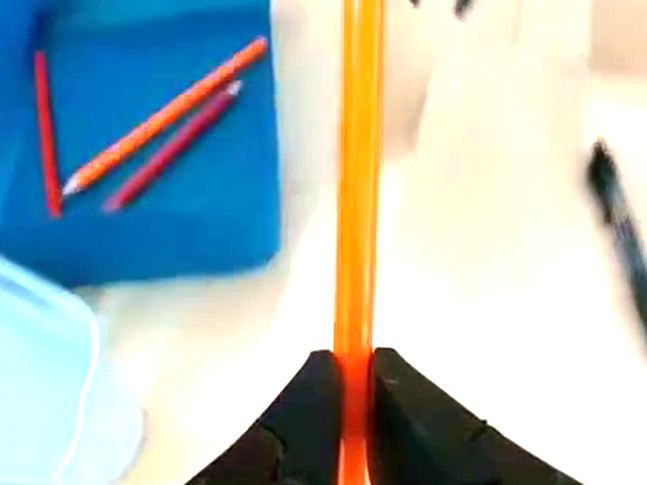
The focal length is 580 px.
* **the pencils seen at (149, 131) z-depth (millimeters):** 356
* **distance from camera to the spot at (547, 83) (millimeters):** 373
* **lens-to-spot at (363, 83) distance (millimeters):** 96
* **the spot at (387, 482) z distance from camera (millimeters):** 79
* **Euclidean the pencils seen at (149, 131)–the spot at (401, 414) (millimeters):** 317
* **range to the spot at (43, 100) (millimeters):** 384
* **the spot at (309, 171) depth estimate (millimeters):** 342
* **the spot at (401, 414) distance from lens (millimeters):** 76
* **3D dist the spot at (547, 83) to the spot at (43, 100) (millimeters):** 328
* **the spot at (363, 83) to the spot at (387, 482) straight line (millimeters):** 62
